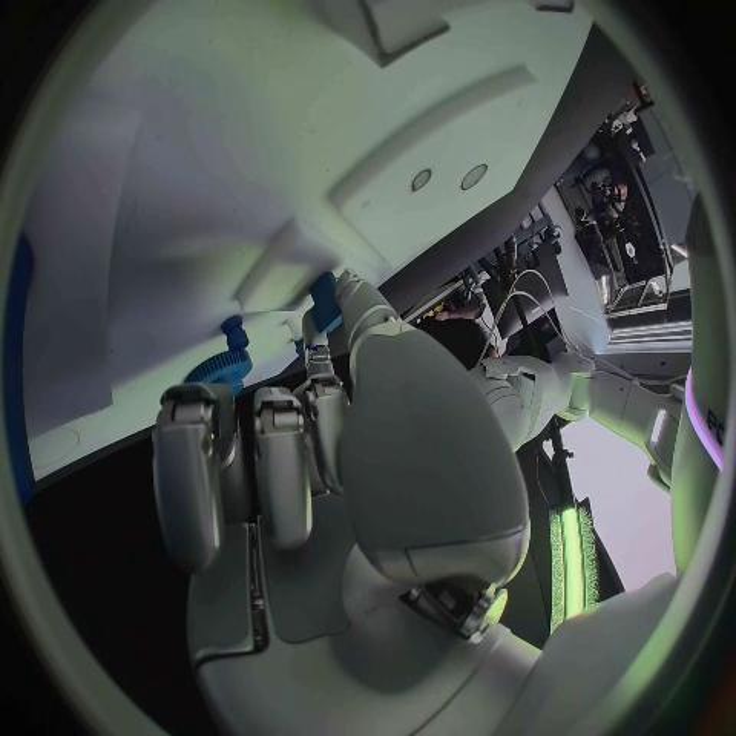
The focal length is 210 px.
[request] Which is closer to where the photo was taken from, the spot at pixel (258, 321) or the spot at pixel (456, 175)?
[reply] the spot at pixel (456, 175)
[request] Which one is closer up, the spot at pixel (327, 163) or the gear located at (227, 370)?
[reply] the spot at pixel (327, 163)
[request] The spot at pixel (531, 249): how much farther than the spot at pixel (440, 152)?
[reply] 35 in
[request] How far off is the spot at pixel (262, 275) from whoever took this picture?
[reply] 4 in
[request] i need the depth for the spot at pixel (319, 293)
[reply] 5 in
